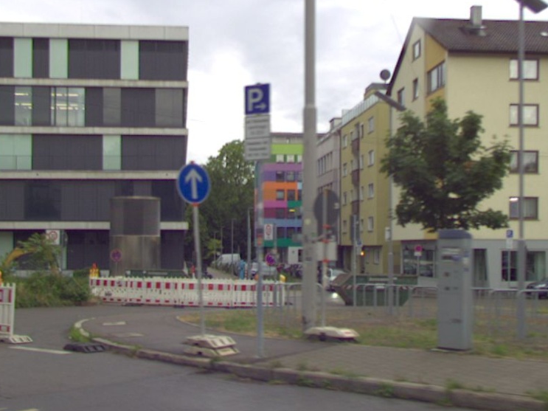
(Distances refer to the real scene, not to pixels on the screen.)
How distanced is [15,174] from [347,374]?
50.6 m

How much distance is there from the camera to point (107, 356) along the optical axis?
42.4 feet

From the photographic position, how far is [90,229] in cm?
5384

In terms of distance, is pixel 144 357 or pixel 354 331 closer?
pixel 144 357

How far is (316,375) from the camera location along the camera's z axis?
9922 millimetres

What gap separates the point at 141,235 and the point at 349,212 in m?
28.7

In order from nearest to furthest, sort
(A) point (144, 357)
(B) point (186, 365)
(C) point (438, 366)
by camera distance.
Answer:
1. (C) point (438, 366)
2. (B) point (186, 365)
3. (A) point (144, 357)

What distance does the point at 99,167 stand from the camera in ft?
186

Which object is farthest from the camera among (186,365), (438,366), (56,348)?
(56,348)

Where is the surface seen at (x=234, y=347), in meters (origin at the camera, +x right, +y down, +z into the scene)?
(-0.75, 2.60, 13.76)

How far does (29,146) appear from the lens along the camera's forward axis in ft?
183

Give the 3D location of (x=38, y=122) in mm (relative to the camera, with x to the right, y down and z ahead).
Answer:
(-18242, -6286, 56270)

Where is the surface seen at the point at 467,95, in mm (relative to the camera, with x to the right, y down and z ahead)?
(11644, -6431, 45729)

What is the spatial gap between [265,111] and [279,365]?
3572 mm

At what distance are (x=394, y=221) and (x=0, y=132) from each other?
44.2 meters

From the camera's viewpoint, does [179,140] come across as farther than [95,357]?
Yes

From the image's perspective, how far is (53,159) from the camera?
56.2 meters

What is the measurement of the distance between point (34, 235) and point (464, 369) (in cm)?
4811

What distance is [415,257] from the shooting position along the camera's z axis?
173 ft

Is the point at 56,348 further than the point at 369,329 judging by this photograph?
No

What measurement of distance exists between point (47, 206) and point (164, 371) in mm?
45390

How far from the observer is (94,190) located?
176 feet

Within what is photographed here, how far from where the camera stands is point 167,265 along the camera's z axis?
186 ft
